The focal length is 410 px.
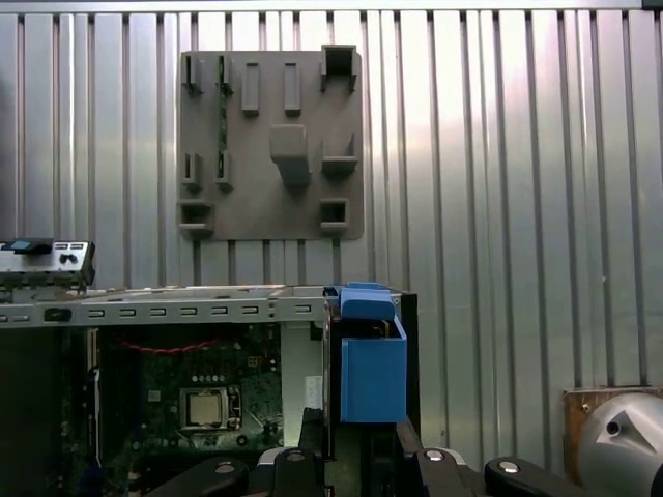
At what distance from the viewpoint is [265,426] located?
17.47 inches

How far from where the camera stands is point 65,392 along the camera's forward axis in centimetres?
43.6

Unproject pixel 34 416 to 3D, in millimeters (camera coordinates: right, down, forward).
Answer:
(-289, 159, 394)

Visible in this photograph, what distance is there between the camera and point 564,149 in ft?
1.58

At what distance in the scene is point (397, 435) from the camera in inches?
4.97

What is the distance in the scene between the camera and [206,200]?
45.9cm

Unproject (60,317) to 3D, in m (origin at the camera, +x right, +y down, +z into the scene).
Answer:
(-0.194, 0.045, 0.289)

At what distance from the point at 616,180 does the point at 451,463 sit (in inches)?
19.96

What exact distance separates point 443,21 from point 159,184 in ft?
1.27

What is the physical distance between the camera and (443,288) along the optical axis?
0.47 meters

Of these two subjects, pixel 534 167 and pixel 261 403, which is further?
pixel 534 167

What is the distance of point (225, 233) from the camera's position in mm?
460

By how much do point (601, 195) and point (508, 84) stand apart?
0.565ft

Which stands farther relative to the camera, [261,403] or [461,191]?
[461,191]

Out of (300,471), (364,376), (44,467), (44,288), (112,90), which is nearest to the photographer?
(300,471)

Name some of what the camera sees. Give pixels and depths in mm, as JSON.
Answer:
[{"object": "disk", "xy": [371, 362], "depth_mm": 122}]

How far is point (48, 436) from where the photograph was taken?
0.42 m

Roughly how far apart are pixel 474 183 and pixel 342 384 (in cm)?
41.0
